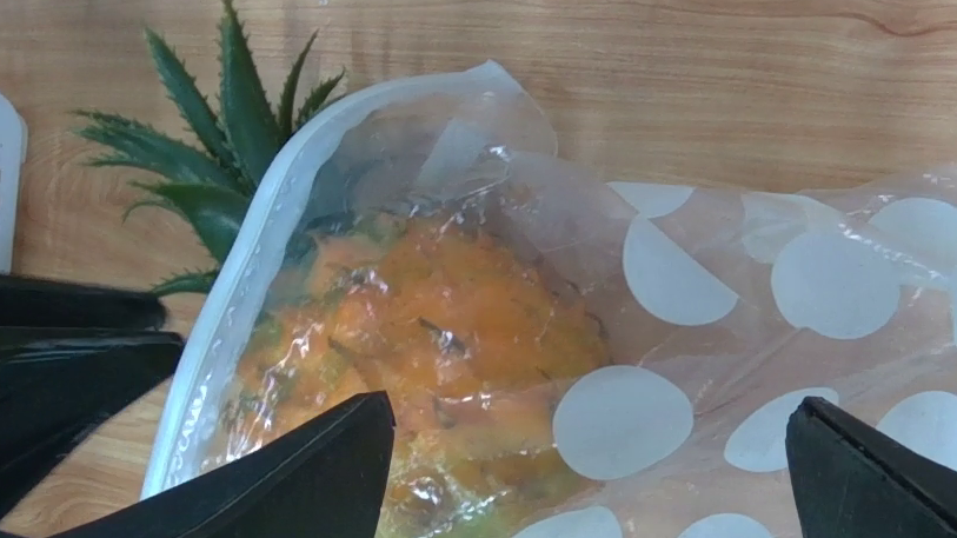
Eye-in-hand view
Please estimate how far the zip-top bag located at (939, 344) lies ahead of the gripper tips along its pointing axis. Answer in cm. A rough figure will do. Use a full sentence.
For the fingertips to be even with the zip-top bag located at (939, 344), the arm must advance 6 cm.

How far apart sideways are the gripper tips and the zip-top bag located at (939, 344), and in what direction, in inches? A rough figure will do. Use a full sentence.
With respect to the gripper tips, the lateral displacement of the zip-top bag located at (939, 344) is 4 in to the right.

